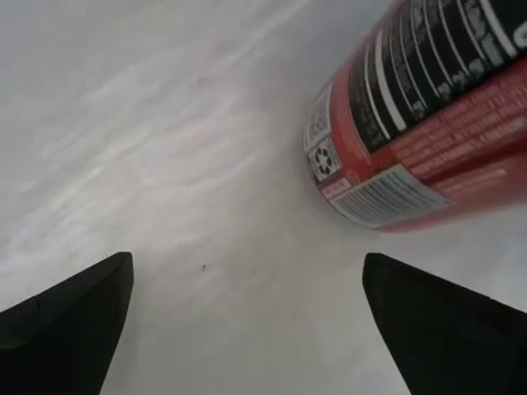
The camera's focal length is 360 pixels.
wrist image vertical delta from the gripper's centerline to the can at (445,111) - up: 4.7 centimeters
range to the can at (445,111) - 8.0 centimeters
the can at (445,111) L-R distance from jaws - right: 4.2 centimeters
